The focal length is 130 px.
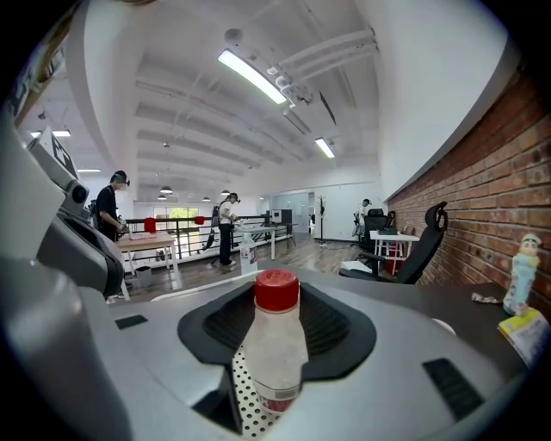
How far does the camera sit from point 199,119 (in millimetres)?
2646

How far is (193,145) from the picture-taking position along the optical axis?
369.4cm

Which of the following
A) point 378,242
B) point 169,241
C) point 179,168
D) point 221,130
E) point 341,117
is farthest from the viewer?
point 179,168

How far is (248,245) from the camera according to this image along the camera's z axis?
1.833 feet

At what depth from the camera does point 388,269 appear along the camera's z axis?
1.82 m

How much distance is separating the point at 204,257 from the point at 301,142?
4.60 meters

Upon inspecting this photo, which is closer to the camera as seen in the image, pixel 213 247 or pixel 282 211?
pixel 213 247

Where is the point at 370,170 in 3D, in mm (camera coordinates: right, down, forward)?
(3186, -1699, 3730)

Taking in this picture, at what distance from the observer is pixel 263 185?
616.2 centimetres

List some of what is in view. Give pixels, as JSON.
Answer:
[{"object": "bottle", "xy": [276, 344]}]

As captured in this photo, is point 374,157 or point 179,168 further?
point 179,168

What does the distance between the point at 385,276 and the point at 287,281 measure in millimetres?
2582

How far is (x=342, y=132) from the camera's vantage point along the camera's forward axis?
284.8 cm

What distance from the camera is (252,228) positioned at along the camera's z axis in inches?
108.41

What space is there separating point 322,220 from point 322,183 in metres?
1.49

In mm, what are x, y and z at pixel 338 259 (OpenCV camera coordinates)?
(1428, 932, 2793)

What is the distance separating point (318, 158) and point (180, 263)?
5.73 metres

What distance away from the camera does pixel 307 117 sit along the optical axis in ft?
6.49
